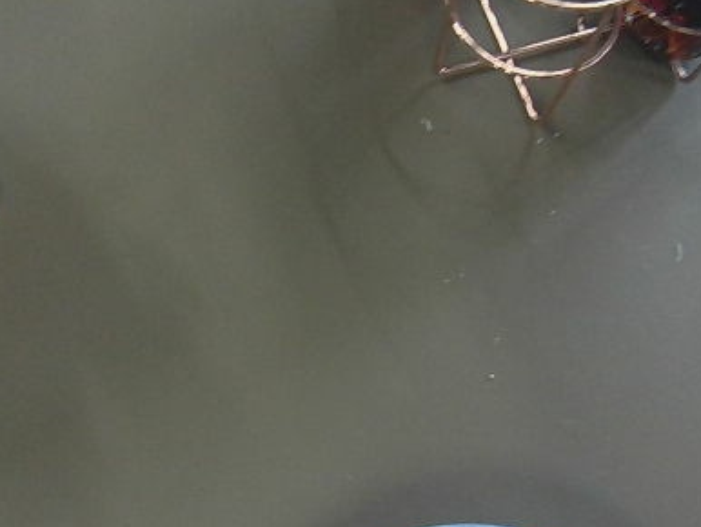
Q1. What's the distance to point <498, 8> from the camera position? (in millimetres)
A1. 472 mm

Q2. Depth to point <413, 175>, please. (in millimetres)
A2. 442 mm

Q3. What's the depth to point <335, 202>? (in millimetres)
A3. 436 mm

Q4. Give the 3D distance separating point <413, 175> and point <498, 8>. (in millimetres)
A4. 112 mm

Q5. What's the camera's distance to point <509, 467>? (in millimetres)
A5. 404 mm

Q6. the depth at point <97, 64>? (in millimetres)
A6. 452 mm

Q7. What's the z-distance of point <583, 139> from the camera? (in millimetres)
A7. 453 mm

